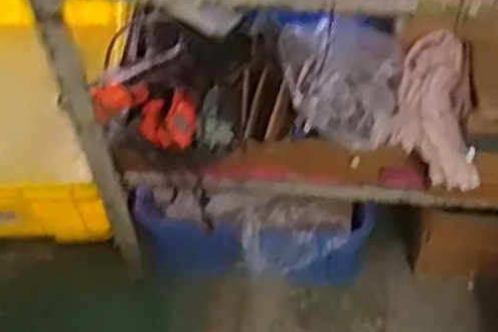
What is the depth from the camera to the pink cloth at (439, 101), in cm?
111.9
